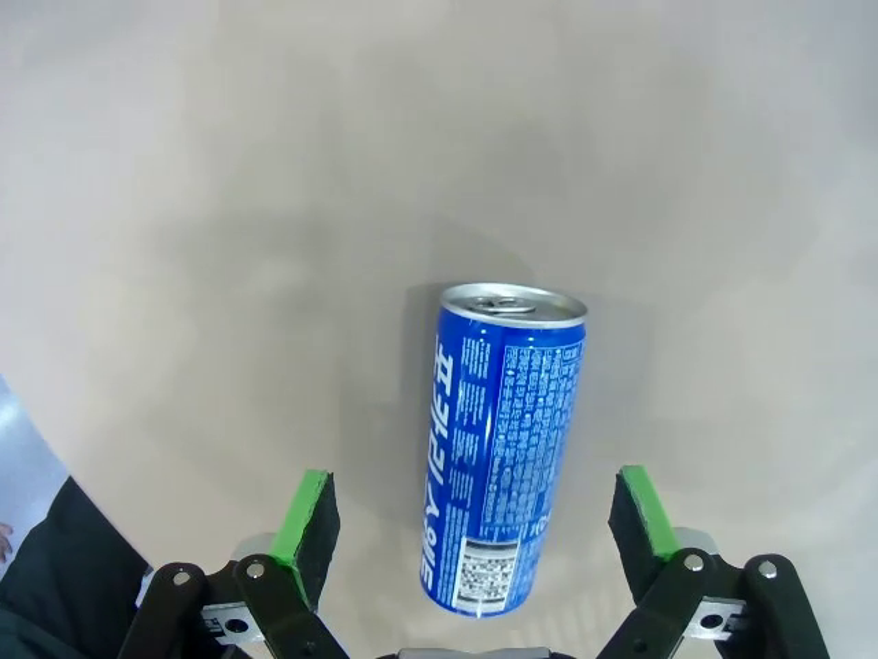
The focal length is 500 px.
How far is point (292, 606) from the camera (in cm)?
8.2
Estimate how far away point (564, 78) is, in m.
0.17
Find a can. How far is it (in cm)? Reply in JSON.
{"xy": [511, 342], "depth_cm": 15.0}
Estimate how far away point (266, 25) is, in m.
0.17
